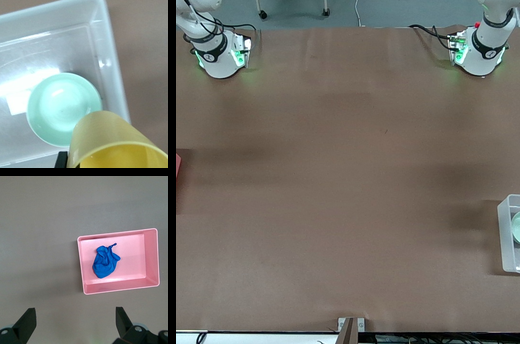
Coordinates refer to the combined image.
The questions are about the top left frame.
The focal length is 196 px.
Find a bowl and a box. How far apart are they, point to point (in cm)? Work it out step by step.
Bowl: at (61, 107), depth: about 35.1 cm
Box: at (116, 77), depth: about 26.7 cm
Gap in the image plane: about 9.4 cm
Depth gap = 35.1 - 26.7 = 8.4 cm
Straight-line distance = sqrt(gap in the image plane^2 + depth gap^2) = sqrt(9.4^2 + 8.4^2) = 12.6 cm
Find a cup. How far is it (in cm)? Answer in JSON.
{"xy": [125, 161], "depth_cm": 18.7}
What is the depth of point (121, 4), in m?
0.33
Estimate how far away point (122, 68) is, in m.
0.35
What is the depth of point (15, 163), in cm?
36.1
